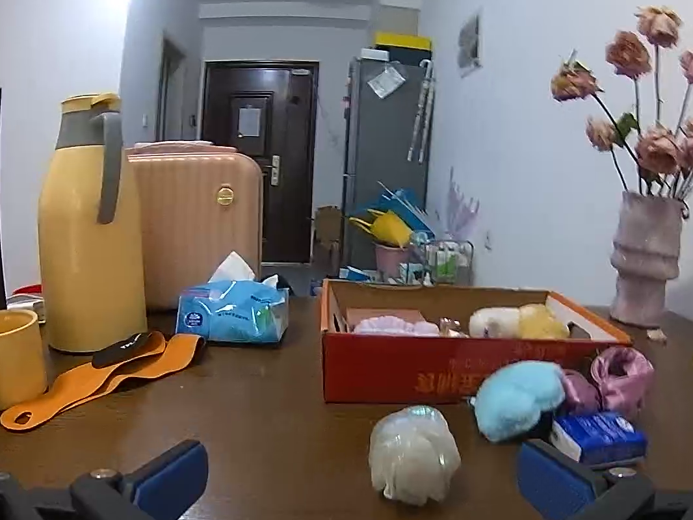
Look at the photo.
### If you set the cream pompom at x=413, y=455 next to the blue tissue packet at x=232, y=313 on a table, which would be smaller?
cream pompom

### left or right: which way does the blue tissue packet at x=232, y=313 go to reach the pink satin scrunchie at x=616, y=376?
right

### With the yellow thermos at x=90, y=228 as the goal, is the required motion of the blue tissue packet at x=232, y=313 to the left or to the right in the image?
left

